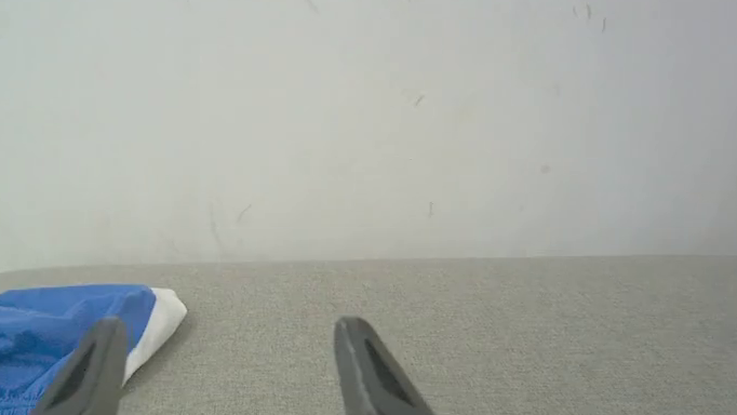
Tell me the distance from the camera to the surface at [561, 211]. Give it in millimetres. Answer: 708
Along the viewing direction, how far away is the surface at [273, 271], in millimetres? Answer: 474
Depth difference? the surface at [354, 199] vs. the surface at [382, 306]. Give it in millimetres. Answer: 245
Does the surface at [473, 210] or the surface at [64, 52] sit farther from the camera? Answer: surface at [473, 210]
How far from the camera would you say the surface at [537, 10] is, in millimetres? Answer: 605
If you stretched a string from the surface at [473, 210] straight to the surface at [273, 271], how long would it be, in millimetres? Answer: 305
